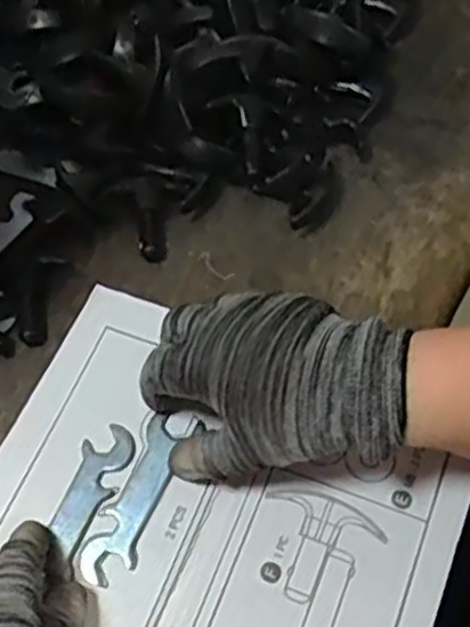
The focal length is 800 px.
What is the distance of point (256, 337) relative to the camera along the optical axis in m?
0.355

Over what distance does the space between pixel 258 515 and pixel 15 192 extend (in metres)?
0.256

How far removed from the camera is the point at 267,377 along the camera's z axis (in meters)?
0.345

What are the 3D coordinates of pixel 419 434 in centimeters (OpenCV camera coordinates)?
(7.9, 5.2, 34.4)

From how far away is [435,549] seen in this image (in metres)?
0.372

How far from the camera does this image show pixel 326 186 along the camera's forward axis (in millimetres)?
487

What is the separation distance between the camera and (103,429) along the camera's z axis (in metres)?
0.408

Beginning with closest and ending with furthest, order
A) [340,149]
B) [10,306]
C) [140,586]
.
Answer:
1. [140,586]
2. [10,306]
3. [340,149]

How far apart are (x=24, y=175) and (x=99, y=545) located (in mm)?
248

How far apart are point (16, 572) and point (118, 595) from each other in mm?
58

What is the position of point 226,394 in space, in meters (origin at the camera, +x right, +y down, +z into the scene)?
(-0.004, 0.036, 0.352)

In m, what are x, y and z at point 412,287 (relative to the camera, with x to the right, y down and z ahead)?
(0.101, -0.015, 0.459)

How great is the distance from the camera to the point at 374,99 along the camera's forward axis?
0.529 meters

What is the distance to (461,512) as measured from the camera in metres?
0.380

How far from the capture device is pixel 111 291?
1.481ft

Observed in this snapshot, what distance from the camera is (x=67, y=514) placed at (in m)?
0.384

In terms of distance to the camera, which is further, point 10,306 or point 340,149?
point 340,149

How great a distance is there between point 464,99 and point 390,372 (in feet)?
0.896

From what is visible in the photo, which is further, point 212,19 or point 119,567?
point 212,19

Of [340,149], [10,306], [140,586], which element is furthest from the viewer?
[340,149]

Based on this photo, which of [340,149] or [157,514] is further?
[340,149]

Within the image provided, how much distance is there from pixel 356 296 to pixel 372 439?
13.7 cm

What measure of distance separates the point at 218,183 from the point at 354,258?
3.79 inches
